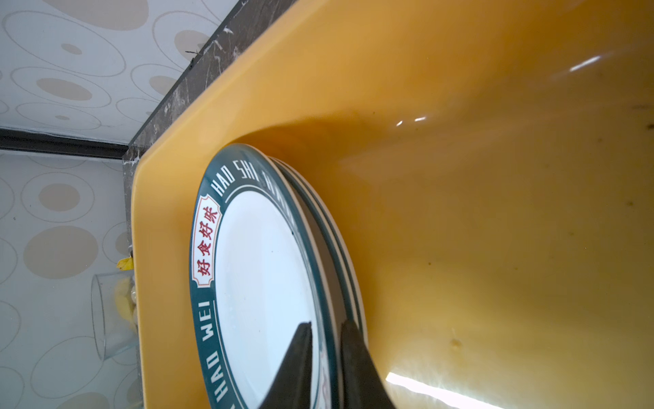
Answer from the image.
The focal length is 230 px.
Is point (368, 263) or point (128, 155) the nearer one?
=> Out of point (368, 263) and point (128, 155), closest to the camera is point (368, 263).
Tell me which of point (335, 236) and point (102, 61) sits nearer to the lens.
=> Comparing how far point (335, 236) and point (102, 61) are from the camera, the nearer is point (335, 236).
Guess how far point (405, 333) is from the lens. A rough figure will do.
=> The camera is separated from point (405, 333) by 122 millimeters.
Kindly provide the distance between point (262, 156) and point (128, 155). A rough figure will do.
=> The real-world distance between point (262, 156) and point (128, 155) is approximately 552 millimeters.
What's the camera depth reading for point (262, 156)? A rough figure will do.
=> Point (262, 156) sits 121 millimeters from the camera.
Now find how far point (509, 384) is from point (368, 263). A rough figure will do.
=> The segment joining point (368, 263) and point (509, 384) has a length of 75 millimeters.
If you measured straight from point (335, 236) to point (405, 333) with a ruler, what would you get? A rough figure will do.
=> Measured in 3D, the distance from point (335, 236) to point (405, 333) is 64 millimeters.
